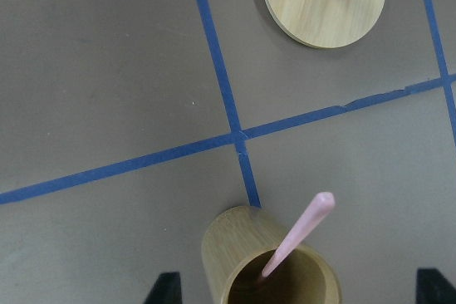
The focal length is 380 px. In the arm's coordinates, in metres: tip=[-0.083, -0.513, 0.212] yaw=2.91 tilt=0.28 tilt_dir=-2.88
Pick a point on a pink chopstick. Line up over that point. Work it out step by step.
Pink chopstick: at (298, 240)
Where the gripper would land: (235, 218)
Error right in the image ≈ 0.016 m
Error up in the image ≈ 0.006 m (measured parallel to the ground, though from here the point appears below the landing spot)
Image right, in the arm's axes = (cos(yaw), sin(yaw)) = (cos(2.91), sin(2.91)) = (-0.973, 0.230)
Image up, in the arm's axes = (-sin(yaw), cos(yaw)) = (-0.230, -0.973)
Move = error right × image right + error up × image up = 0.016 × (-0.973, 0.230) + 0.006 × (-0.230, -0.973) = (-0.017, -0.002) m
Goal = tip + move = (-0.083, -0.513) + (-0.017, -0.002) = (-0.100, -0.515) m
Length of the move = √((-0.017)² + (-0.002)²) = 0.017 m
Lined up to begin with (within 0.02 m)? 0.017 < 0.02, so yes
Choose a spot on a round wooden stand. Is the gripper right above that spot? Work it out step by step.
Round wooden stand: at (326, 14)
Where the gripper would land: (235, 218)
Error right in the image ≈ 0.095 m
Error up in the image ≈ 0.186 m
Image right, in the arm's axes = (cos(yaw), sin(yaw)) = (cos(2.91), sin(2.91)) = (-0.973, 0.230)
Image up, in the arm's axes = (-sin(yaw), cos(yaw)) = (-0.230, -0.973)
Move = error right × image right + error up × image up = 0.095 × (-0.973, 0.230) + 0.186 × (-0.230, -0.973) = (-0.135, -0.159) m
Goal = tip + move = (-0.083, -0.513) + (-0.135, -0.159) = (-0.218, -0.672) m
Length of the move = √((-0.135)² + (-0.159)²) = 0.209 m
Lined up (within 0.02 m)? 0.209 ≥ 0.02, so no
